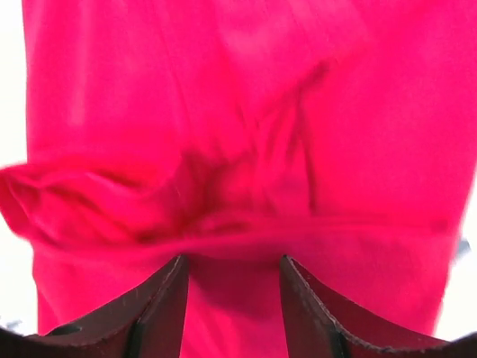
Is the gap between the fingertips and the pink cloth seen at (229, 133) smaller than 3 cm?
no
